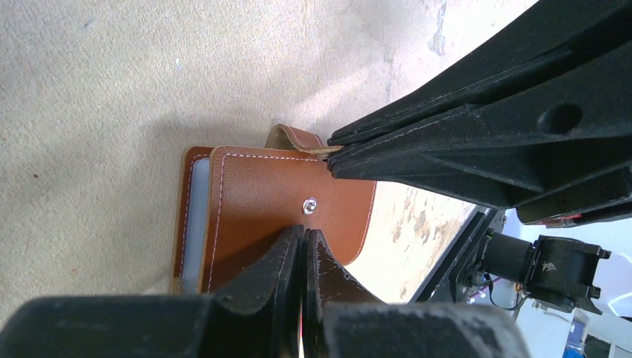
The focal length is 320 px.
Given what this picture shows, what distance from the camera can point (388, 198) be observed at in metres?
0.267

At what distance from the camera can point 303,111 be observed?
176 mm

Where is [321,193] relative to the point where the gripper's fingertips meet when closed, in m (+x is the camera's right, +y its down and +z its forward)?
(0.008, -0.019, 0.007)

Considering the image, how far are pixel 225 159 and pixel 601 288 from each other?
447 millimetres

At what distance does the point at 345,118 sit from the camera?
0.665 feet

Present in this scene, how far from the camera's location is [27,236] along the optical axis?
0.101 metres

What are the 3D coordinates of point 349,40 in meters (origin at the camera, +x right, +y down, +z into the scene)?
(0.017, -0.084, 0.190)

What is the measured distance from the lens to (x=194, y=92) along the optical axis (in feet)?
0.426

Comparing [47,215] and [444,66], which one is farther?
[444,66]

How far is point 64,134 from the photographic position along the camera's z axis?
0.102 meters

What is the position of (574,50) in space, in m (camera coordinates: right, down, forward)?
(0.067, -0.035, 0.083)

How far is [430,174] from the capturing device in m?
0.133

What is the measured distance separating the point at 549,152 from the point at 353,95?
0.394 ft

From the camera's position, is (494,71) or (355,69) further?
(355,69)

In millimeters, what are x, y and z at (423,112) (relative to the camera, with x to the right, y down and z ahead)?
(35, -24, 109)

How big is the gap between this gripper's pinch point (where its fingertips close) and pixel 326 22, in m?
0.114

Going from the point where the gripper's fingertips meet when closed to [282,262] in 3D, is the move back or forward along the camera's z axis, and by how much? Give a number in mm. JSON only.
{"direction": "back", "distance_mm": 49}

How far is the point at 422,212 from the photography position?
0.326 meters

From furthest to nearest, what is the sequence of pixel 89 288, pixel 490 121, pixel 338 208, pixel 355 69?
pixel 355 69
pixel 338 208
pixel 89 288
pixel 490 121

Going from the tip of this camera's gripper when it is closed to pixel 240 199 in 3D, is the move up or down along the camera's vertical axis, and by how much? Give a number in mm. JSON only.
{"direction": "up", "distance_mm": 17}

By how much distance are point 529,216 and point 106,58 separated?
0.549 feet

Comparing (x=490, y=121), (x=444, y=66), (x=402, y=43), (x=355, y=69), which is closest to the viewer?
(x=490, y=121)

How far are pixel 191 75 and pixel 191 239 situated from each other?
2.65 inches

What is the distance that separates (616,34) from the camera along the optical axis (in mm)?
78

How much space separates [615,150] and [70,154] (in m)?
0.166

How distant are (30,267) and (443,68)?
0.304 m

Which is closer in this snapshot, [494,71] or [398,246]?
[494,71]
